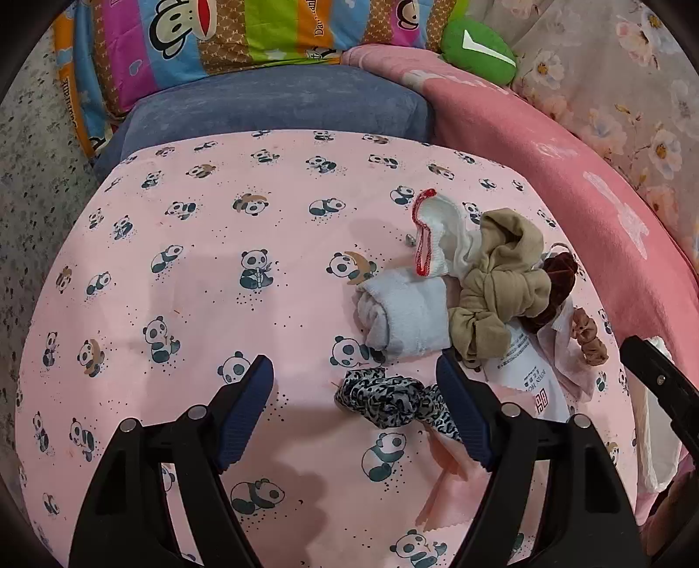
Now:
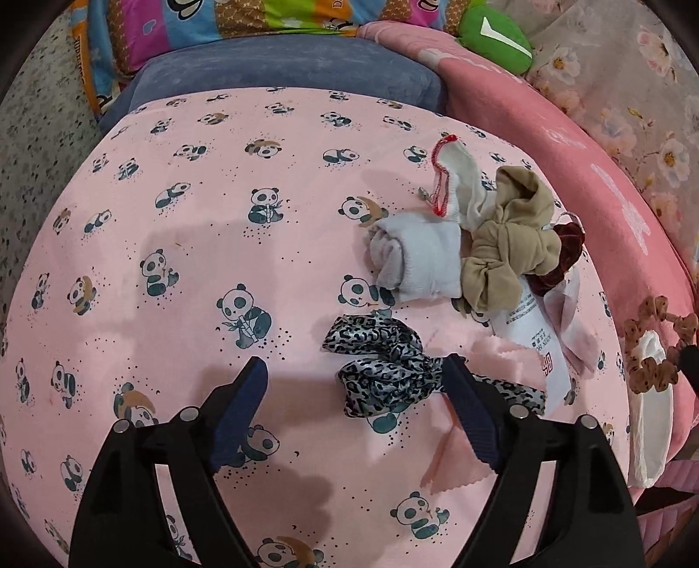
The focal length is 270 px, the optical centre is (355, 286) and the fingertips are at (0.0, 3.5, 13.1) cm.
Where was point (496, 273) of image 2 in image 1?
[483, 324]
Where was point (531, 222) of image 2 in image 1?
[518, 266]
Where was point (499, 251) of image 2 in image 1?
[486, 301]
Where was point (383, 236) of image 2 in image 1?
[369, 299]
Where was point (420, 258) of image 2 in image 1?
[404, 320]
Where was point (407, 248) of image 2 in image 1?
[391, 313]
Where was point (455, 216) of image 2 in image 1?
[440, 268]
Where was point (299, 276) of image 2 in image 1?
[292, 340]
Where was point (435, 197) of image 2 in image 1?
[418, 255]
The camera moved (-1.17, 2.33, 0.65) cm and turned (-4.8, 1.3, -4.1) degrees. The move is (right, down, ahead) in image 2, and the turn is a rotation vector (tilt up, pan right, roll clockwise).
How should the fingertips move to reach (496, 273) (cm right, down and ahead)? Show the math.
Same point in image 1: (483, 324)
Lens distortion: too large to triangulate
Depth ≈ 14.5 cm
Right of the camera ≈ 8.3 cm
Down from the camera ≈ -0.8 cm
From the fingertips = (right, down, depth) − fingertips = (8.3, -0.8, 14.5) − (0.0, 3.5, 13.1) = (8.3, -4.3, 1.4) cm
Between the fingers? no
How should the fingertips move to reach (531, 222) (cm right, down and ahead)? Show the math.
Same point in image 1: (518, 266)
Lens distortion: too large to triangulate
Depth ≈ 13.9 cm
Right of the camera ≈ 11.0 cm
Down from the camera ≈ -4.0 cm
From the fingertips = (right, down, depth) − fingertips = (11.0, -4.0, 13.9) − (0.0, 3.5, 13.1) = (11.0, -7.5, 0.8) cm
Between the fingers? no
